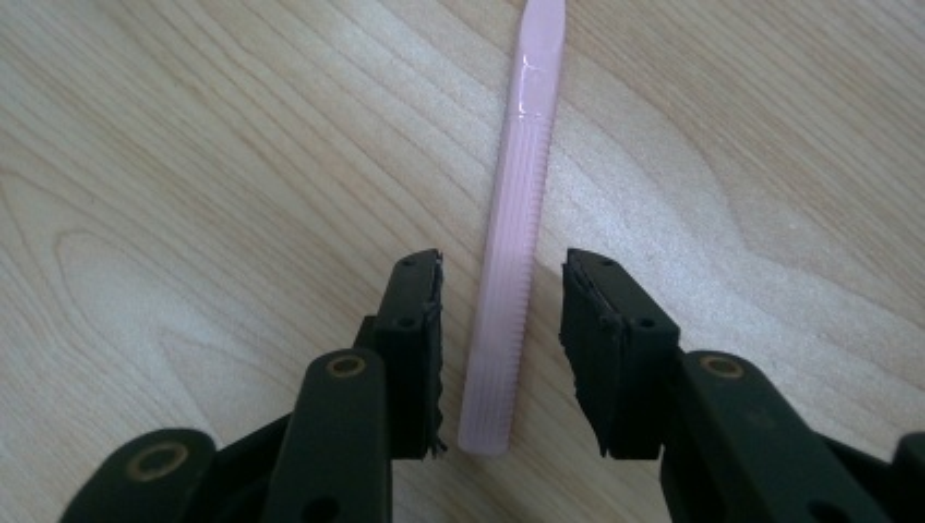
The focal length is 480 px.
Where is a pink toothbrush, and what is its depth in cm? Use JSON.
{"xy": [489, 395], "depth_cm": 12.3}
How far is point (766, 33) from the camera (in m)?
0.123
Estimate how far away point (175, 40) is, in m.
0.137
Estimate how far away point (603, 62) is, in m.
0.126
